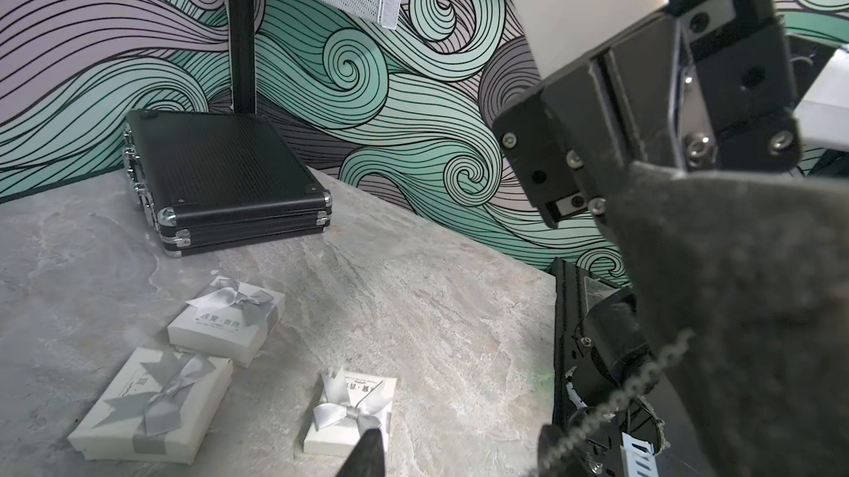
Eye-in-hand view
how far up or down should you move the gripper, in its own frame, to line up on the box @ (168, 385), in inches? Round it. You'd move 5 in down.
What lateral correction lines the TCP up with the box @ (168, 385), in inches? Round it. For the box @ (168, 385): 9 in left.
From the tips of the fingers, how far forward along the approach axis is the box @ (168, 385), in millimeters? I'd say 131 mm.
